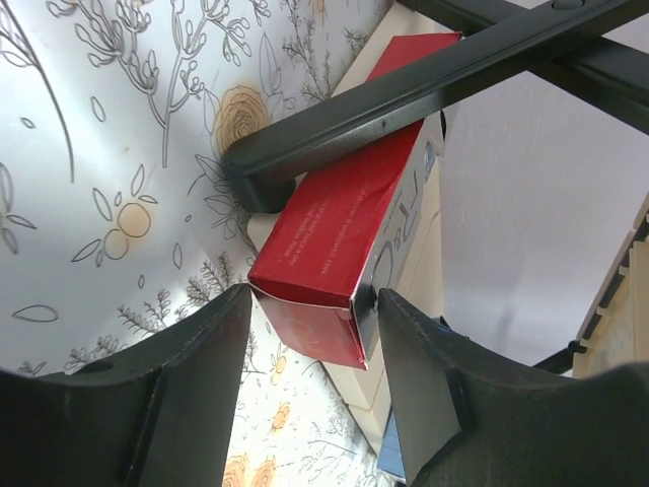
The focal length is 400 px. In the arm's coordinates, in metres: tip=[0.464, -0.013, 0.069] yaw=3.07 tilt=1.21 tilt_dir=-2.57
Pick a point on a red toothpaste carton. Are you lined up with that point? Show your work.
Red toothpaste carton: at (337, 248)
Spot straight below the gripper: (312, 295)
Offset right in the image ≈ -0.004 m
Offset up in the image ≈ 0.021 m
Image right, in the arm's axes = (cos(yaw), sin(yaw)) = (cos(3.07), sin(3.07)) = (-0.997, 0.072)
Image up, in the arm's axes = (-sin(yaw), cos(yaw)) = (-0.072, -0.997)
Move = offset right × image right + offset up × image up = -0.004 × (-0.997, 0.072) + 0.021 × (-0.072, -0.997) = (0.002, -0.021) m
New position = tip + move = (0.464, -0.013) + (0.002, -0.021) = (0.466, -0.034) m
Length of the move = √(0.002² + (-0.021)²) = 0.021 m
Lined up (within 0.02 m)? 0.021 ≥ 0.02, so no
